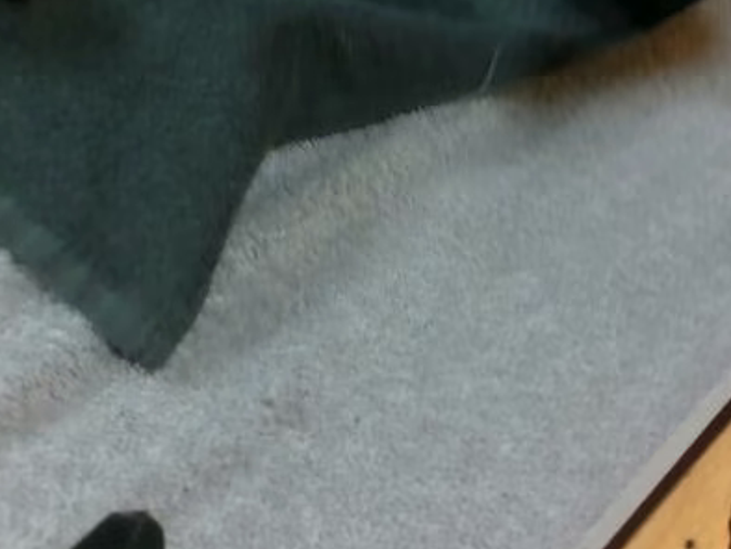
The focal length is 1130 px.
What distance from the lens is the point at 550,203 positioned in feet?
1.30

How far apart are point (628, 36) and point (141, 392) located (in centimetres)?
23.5

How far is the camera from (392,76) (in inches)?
15.53

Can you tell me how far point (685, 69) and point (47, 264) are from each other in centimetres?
25.6

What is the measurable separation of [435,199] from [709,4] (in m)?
0.17

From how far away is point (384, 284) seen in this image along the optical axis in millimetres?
365

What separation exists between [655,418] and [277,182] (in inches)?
5.80

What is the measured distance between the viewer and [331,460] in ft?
1.10

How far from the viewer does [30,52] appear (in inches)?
14.31

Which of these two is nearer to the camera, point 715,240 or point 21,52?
point 21,52

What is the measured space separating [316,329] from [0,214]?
0.324 ft

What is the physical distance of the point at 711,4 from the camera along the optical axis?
0.46 meters

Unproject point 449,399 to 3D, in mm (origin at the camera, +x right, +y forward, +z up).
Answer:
(27, 353, -39)

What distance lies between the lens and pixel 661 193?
0.41m

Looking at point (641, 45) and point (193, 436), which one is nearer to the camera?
point (193, 436)

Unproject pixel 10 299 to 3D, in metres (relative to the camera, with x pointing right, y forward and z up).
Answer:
(-0.102, 0.329, -0.007)

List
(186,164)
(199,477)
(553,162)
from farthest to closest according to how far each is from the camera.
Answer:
(553,162) → (186,164) → (199,477)

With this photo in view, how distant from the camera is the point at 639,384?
0.38 meters

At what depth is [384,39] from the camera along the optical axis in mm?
394

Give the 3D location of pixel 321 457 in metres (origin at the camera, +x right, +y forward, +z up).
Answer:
(-0.013, 0.334, -0.054)

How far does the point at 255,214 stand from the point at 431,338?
6.9cm

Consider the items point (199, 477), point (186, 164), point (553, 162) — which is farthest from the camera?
point (553, 162)

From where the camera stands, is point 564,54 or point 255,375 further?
point 564,54
